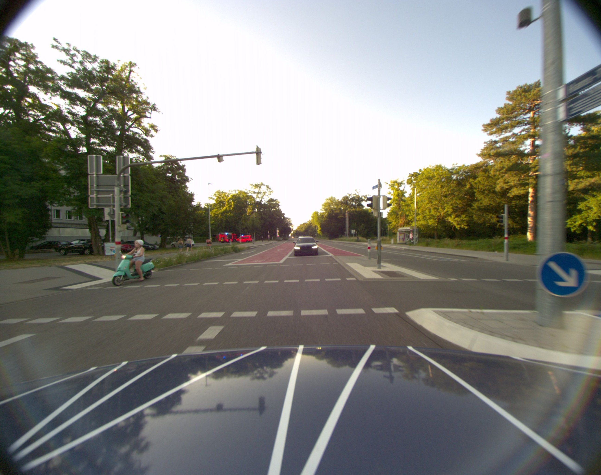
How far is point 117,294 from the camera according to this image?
276 inches

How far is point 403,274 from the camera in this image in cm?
863

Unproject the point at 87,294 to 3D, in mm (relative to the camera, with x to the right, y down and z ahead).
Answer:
(-7188, 1845, 7091)

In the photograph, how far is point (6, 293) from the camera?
23.9ft

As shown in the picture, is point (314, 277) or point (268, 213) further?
point (268, 213)

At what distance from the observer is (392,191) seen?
7754cm

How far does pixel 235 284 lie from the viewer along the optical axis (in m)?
7.58

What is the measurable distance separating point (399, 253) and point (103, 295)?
20.7 metres

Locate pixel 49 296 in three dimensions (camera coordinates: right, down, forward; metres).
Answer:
(-8.41, 1.87, 7.05)

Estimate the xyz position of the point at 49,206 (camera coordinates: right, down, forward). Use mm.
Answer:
(-21479, -2836, 17934)

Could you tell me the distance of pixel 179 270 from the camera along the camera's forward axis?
12063 mm

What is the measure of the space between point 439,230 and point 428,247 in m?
21.5

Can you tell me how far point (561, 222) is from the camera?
3976cm

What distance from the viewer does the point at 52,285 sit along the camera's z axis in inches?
331

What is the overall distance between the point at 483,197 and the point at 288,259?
53907 millimetres

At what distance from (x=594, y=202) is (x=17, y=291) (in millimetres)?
55659

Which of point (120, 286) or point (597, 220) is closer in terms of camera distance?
point (120, 286)

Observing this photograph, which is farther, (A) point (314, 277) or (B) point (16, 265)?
(B) point (16, 265)

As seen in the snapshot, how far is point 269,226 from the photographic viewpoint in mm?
79217

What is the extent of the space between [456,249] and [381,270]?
18810 millimetres

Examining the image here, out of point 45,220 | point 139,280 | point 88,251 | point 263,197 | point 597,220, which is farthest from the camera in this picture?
point 263,197

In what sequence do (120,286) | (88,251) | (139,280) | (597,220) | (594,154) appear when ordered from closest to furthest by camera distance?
(120,286)
(139,280)
(88,251)
(594,154)
(597,220)

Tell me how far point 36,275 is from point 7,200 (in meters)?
8.62
